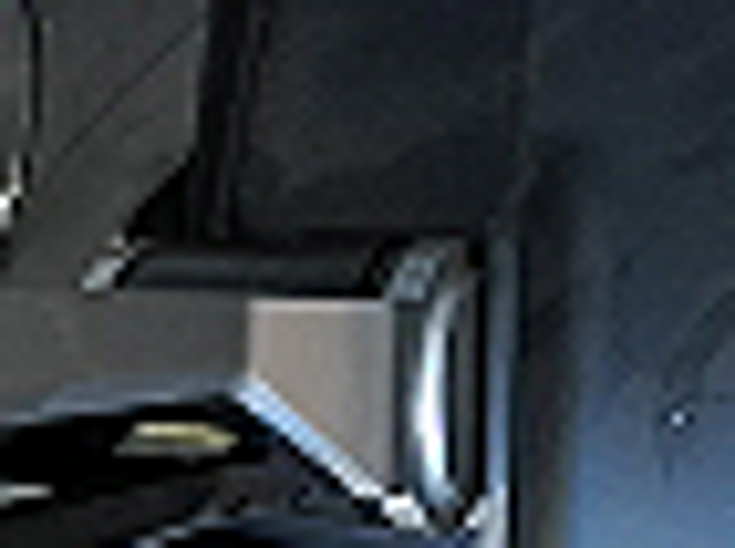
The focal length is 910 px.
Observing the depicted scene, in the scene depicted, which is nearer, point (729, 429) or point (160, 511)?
point (160, 511)

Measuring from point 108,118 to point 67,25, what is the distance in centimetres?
7.3

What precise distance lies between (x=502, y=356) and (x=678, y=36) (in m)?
0.168

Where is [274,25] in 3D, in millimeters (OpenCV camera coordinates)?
(-54, -146, 552)

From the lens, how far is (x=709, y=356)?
0.380m

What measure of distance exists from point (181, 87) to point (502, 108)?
0.186 metres

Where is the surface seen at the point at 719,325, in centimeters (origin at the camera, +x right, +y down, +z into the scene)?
(15.2, 2.2, 38.1)

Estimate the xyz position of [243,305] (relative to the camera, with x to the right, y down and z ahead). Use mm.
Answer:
(-37, 10, 276)

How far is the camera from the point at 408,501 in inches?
13.88

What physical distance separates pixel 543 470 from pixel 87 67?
366 mm

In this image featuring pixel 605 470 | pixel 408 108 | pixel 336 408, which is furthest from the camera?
pixel 408 108

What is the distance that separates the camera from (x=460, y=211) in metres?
0.474

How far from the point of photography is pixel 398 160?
0.495m

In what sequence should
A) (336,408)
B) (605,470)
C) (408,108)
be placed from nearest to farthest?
(336,408)
(605,470)
(408,108)

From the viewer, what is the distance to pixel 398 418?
34.2 cm

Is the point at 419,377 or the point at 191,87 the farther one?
the point at 191,87

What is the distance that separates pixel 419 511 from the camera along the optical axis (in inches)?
14.05

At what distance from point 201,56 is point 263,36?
43 mm

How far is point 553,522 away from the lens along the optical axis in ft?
1.299

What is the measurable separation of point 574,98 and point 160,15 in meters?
0.258

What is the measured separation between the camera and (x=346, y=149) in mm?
510

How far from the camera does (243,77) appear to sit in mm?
544
